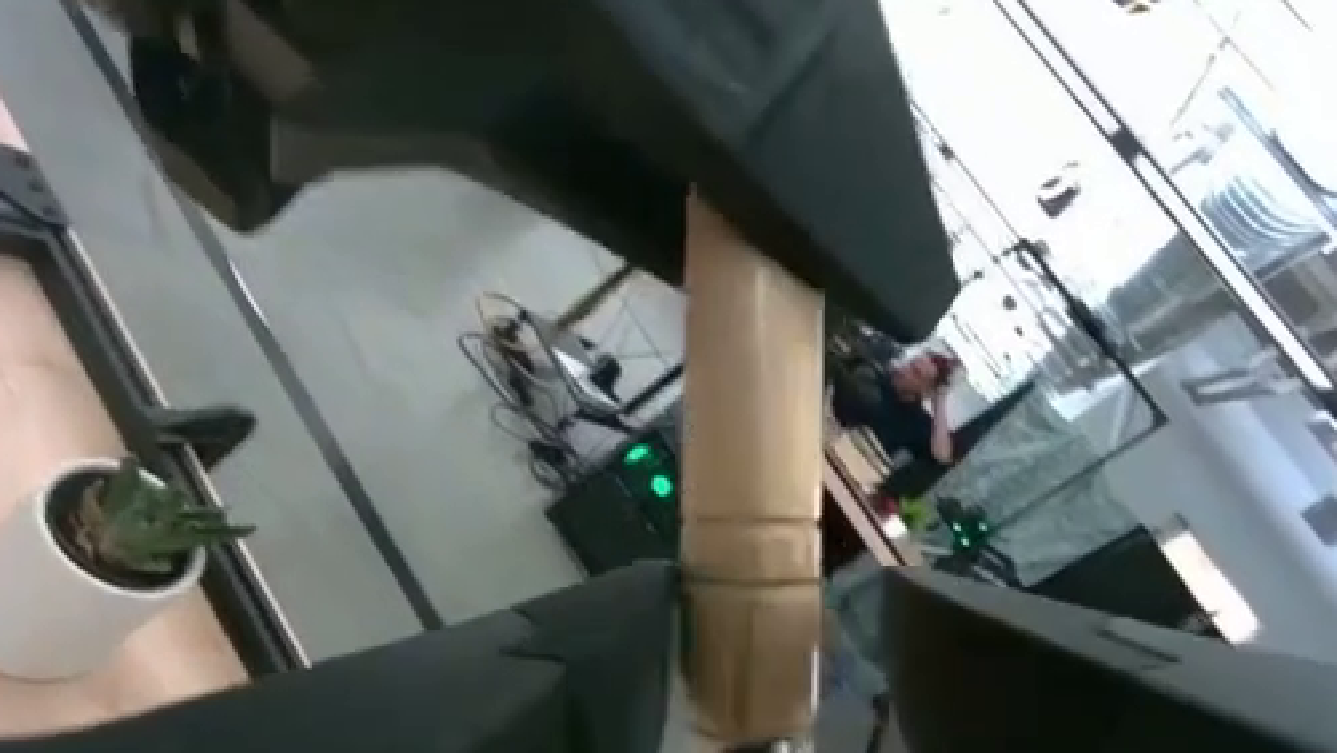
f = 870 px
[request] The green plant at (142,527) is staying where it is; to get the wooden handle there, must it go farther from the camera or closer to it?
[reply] Farther
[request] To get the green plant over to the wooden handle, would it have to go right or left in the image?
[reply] Right
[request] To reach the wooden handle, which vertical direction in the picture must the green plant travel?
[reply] Up
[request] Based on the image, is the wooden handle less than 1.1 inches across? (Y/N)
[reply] Y
